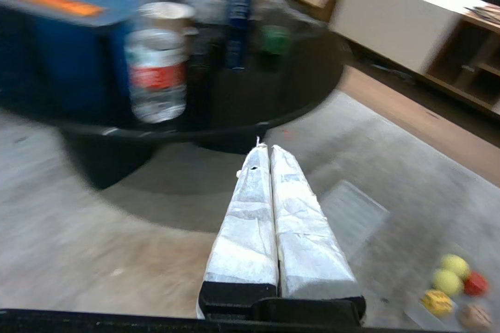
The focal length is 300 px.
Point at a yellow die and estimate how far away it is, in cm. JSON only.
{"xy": [436, 301], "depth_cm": 74.8}
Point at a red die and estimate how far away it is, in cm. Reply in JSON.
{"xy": [475, 283], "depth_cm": 79.9}
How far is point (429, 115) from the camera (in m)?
1.481
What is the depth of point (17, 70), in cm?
51.4
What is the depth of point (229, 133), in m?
0.485
